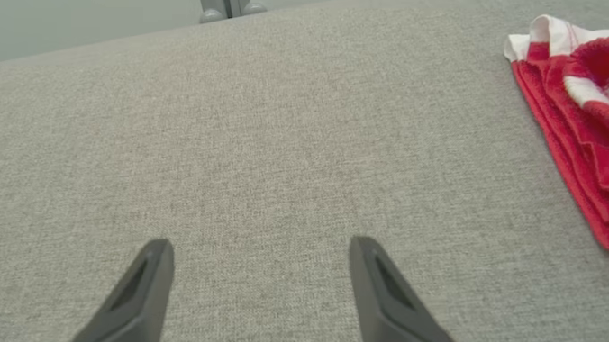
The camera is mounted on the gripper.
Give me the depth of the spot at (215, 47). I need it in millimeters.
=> 329
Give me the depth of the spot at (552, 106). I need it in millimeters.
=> 227
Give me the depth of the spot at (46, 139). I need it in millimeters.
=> 250
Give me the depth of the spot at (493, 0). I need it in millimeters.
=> 340
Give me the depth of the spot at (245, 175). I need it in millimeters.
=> 212
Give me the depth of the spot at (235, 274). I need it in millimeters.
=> 170
